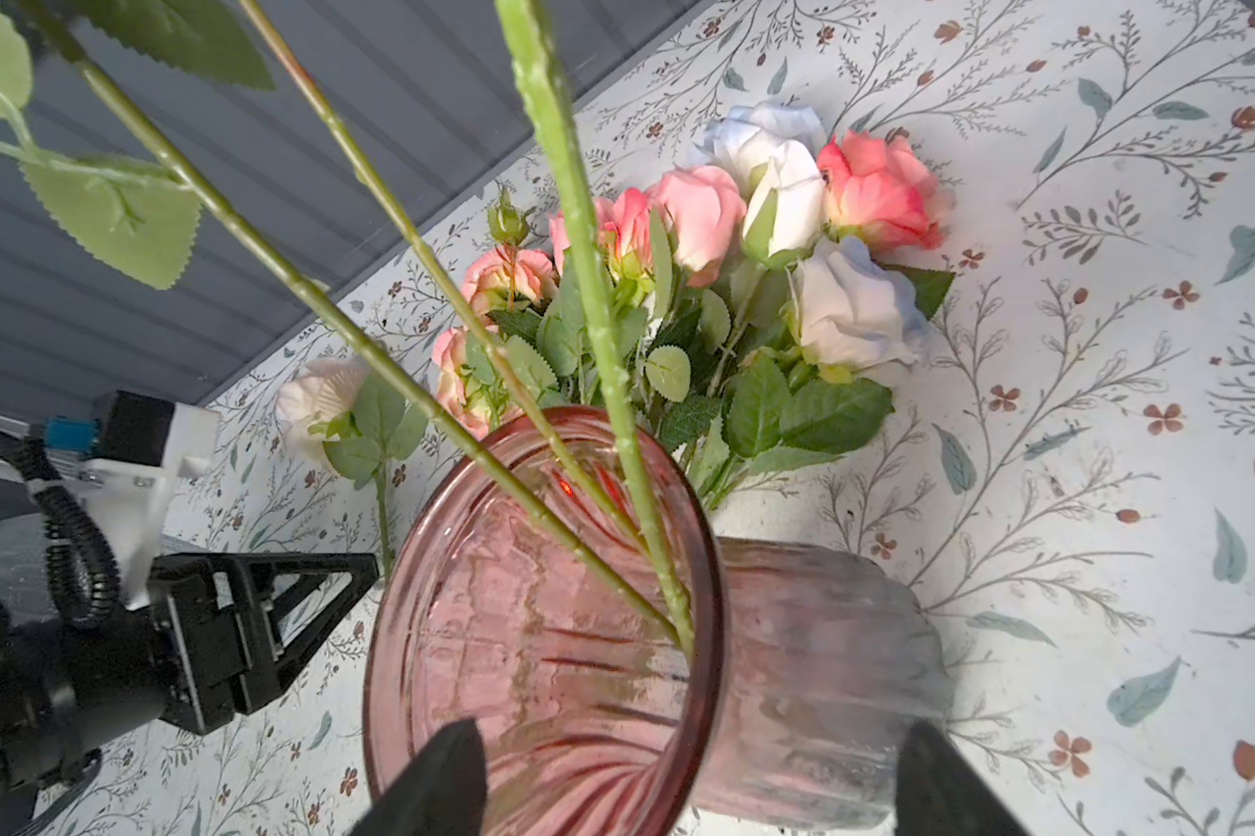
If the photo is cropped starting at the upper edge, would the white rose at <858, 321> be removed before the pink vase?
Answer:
yes
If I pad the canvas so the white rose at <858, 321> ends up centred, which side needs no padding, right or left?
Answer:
left
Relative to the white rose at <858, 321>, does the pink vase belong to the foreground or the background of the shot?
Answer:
the foreground
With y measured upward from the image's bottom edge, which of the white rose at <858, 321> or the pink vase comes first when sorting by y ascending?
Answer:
the pink vase
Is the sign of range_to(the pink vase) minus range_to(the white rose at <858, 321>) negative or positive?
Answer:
negative
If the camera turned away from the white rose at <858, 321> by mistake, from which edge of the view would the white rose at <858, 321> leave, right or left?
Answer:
right
